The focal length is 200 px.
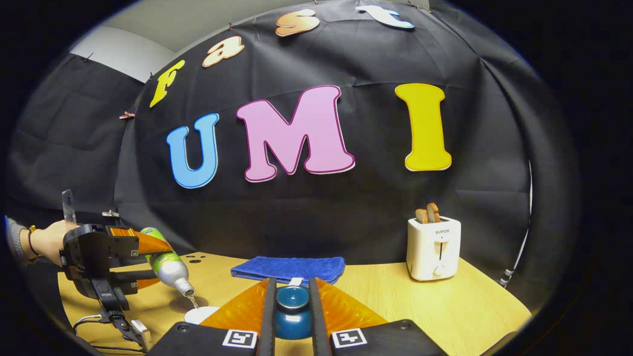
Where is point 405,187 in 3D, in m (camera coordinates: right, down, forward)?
(0.277, 0.029, 0.562)

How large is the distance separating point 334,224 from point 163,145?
1006mm

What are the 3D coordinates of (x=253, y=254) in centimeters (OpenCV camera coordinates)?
(-25.7, 35.9, 72.3)

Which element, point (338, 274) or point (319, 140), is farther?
point (319, 140)

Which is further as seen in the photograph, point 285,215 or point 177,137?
point 177,137

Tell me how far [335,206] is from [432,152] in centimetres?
37.2

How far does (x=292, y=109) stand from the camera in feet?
2.148

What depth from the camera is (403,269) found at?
1.649 feet

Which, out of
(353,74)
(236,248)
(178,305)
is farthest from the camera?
(236,248)

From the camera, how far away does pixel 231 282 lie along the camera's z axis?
49.6 cm

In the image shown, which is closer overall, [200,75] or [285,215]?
[285,215]

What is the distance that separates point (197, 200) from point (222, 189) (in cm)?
16.4

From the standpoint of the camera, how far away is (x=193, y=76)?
0.837 m

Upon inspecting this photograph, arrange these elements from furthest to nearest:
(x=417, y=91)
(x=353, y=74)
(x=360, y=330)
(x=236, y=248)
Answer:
(x=236, y=248) > (x=353, y=74) > (x=417, y=91) > (x=360, y=330)

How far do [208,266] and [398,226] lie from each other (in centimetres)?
74.8

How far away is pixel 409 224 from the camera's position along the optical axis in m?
0.532

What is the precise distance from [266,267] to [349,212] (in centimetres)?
35.6

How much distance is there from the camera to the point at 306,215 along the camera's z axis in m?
0.659

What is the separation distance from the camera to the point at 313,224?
2.151 feet

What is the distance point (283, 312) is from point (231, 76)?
99.9 centimetres

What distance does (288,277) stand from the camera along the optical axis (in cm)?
51.5

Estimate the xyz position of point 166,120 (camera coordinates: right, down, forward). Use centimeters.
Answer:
(-85.4, -41.9, 84.9)

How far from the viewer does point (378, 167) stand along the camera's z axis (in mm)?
579
